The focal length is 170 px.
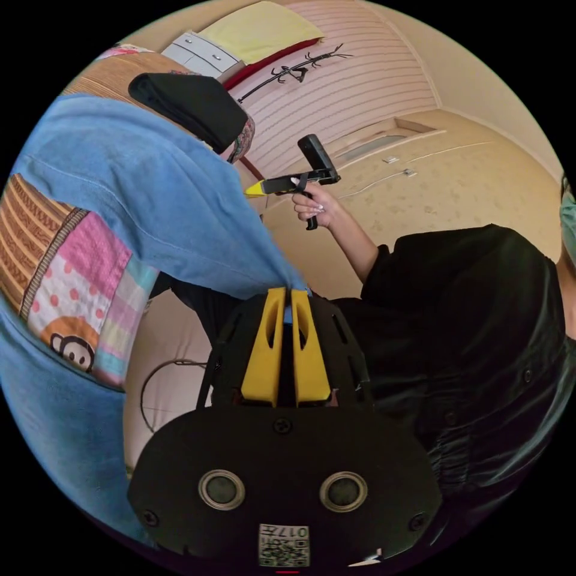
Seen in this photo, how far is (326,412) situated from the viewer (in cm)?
5.0

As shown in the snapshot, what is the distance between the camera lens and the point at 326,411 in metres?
0.050

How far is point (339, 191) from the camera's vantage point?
4.022ft

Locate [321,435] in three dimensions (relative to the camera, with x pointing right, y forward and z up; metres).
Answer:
(0.010, 0.043, -0.046)

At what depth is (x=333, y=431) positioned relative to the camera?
4.4 cm

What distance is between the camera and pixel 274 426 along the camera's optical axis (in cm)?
4.6

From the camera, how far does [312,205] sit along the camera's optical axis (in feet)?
1.006

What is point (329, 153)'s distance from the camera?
1.843m

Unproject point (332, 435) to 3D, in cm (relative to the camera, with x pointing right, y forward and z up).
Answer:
(1.4, 4.3, -4.6)

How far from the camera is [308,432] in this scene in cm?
4.4

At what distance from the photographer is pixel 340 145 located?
5.777 ft
